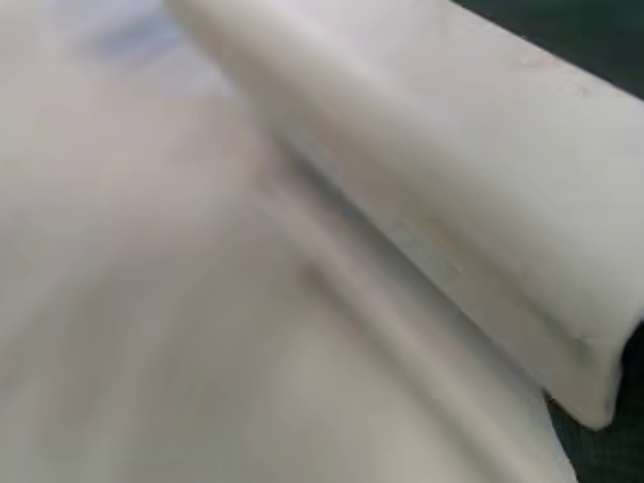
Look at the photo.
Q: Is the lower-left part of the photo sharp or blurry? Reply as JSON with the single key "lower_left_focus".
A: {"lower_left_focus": "blurry"}
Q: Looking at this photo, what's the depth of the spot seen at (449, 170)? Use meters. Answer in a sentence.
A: The estimated depth of the spot seen at (449, 170) from the camera is 0.088 m.
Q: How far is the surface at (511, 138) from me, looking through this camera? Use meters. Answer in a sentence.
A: The estimated depth of the surface at (511, 138) from the camera is 0.087 m.
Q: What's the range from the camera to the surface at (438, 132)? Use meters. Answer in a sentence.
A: The surface at (438, 132) appears at a camera distance of 0.091 m.
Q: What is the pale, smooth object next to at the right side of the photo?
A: It is next to a very dark green or blackish area.
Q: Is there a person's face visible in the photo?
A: No, there is no face visible in the photo.
